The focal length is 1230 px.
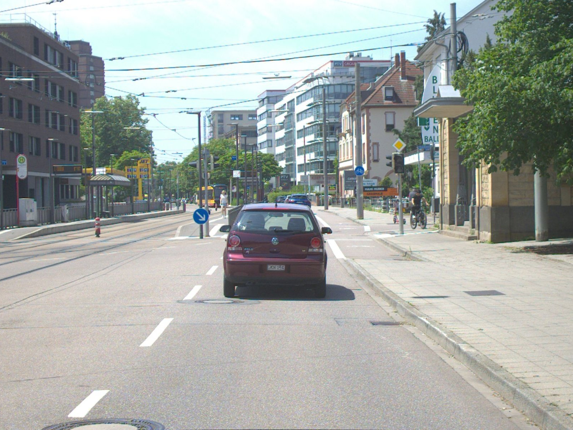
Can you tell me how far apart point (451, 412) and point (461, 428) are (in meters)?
0.76

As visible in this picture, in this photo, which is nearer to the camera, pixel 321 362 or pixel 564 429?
pixel 564 429

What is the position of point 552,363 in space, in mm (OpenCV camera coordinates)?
(2297, 1275, 10615)

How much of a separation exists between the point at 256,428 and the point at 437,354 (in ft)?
14.6

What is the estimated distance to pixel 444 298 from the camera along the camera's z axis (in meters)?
17.8

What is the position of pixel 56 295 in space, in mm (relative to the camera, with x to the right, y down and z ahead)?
(-3719, 1291, 19790)

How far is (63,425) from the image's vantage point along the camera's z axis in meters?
8.33

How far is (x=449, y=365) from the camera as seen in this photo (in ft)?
38.2

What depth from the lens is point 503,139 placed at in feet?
93.8

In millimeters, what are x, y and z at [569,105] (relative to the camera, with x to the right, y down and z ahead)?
(6230, -2381, 27062)

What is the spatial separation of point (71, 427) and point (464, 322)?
7.17 metres

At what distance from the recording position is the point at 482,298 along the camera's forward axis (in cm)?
1763

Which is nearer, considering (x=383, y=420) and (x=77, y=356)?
(x=383, y=420)

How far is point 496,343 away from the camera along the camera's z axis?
12.3 metres

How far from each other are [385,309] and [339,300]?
143 cm

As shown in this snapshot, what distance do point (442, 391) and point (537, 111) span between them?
19.1 metres

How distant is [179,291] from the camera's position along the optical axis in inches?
804

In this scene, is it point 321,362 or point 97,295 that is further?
point 97,295

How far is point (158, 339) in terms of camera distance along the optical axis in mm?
13455

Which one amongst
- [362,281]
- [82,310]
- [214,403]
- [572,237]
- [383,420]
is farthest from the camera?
[572,237]

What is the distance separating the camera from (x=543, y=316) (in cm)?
1489

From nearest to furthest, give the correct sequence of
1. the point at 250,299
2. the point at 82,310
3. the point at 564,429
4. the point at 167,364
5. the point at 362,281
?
the point at 564,429 → the point at 167,364 → the point at 82,310 → the point at 250,299 → the point at 362,281

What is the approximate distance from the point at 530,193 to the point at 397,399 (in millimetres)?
26582
